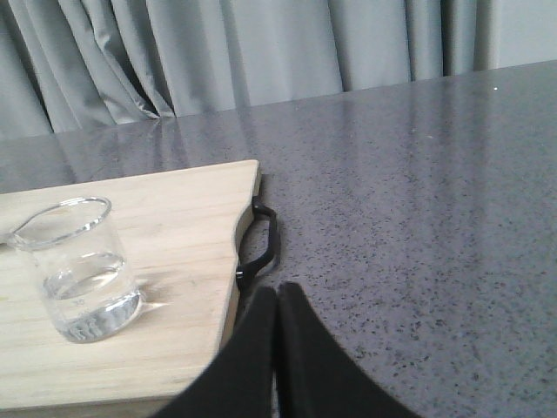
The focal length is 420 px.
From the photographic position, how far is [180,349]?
205 mm

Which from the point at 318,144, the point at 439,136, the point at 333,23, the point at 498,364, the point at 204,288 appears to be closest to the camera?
the point at 498,364

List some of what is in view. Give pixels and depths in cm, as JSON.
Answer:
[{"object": "black handle", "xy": [273, 235], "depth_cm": 30.3}]

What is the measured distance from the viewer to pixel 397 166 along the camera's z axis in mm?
403

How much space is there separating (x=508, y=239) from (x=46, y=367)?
0.894 ft

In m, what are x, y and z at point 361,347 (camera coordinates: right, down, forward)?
(0.040, 0.074, 0.213)

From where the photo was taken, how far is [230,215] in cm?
32.4

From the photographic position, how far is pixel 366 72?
71.1 centimetres

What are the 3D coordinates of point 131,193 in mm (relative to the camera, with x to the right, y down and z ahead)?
(-140, -5, 399)

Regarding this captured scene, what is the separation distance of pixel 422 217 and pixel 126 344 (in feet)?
0.706

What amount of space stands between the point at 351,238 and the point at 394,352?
108mm

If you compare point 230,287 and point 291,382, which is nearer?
point 291,382

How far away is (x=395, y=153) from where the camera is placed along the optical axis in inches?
17.06

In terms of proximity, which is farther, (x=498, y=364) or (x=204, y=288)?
(x=204, y=288)

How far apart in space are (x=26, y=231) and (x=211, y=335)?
0.111 m

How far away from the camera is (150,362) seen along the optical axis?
0.659 feet

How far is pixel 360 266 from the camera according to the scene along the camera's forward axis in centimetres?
27.2

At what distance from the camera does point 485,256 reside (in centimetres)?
26.2
